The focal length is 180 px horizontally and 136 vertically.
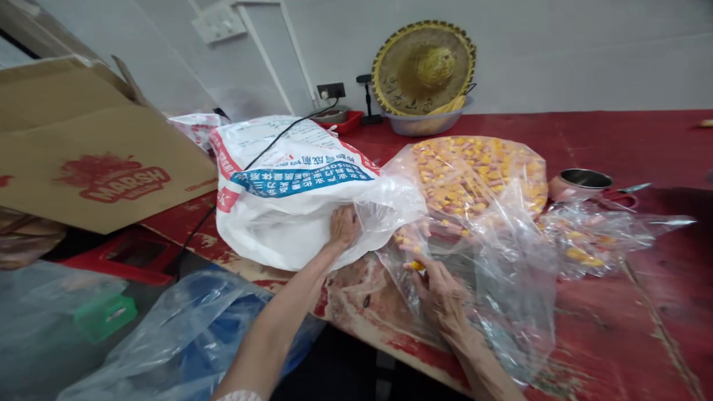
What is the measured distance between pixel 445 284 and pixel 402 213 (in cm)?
18.6

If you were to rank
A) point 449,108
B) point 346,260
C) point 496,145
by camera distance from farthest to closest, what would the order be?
point 449,108, point 496,145, point 346,260

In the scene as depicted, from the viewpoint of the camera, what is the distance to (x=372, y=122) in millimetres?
1051

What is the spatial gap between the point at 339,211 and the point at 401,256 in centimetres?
20.2

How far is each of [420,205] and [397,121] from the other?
0.590 metres

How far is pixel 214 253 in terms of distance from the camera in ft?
1.556

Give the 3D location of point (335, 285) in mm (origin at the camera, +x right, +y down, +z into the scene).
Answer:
(-46, 240, 375)

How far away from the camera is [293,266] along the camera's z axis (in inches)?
14.96

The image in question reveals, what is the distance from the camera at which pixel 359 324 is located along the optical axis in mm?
321

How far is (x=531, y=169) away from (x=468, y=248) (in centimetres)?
30.8

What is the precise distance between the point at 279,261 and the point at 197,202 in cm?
57.1

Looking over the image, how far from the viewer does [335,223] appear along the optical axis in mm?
442

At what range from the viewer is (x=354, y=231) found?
437mm

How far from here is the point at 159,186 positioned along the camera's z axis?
23.51 inches

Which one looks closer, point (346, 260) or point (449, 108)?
point (346, 260)

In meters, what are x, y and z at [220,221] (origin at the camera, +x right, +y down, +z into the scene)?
(-0.322, 0.066, 0.393)

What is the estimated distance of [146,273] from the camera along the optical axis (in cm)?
113.8

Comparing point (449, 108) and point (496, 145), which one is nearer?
point (496, 145)

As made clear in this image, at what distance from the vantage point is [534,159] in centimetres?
47.6

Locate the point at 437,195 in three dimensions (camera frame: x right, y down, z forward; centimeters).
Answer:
(21.7, -1.8, 49.7)

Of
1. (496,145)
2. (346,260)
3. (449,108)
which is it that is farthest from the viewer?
(449,108)

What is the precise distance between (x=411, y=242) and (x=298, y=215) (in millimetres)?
312
